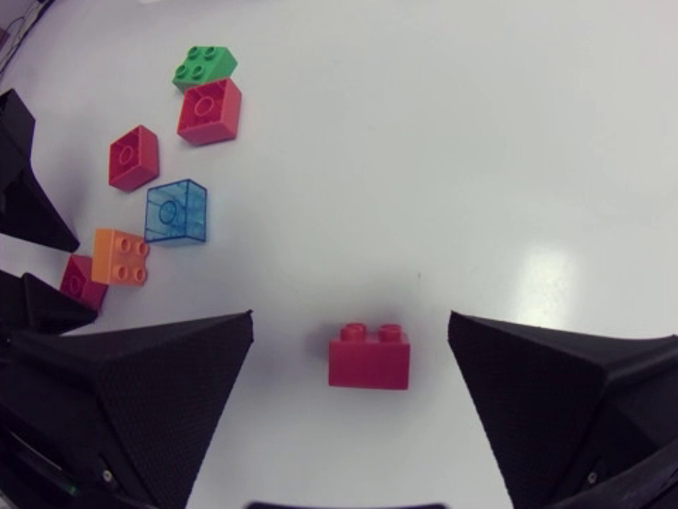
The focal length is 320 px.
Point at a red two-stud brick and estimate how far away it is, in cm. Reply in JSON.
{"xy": [370, 355], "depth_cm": 11.8}
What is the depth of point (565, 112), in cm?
15.4
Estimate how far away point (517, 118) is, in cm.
15.8
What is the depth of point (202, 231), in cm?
16.2
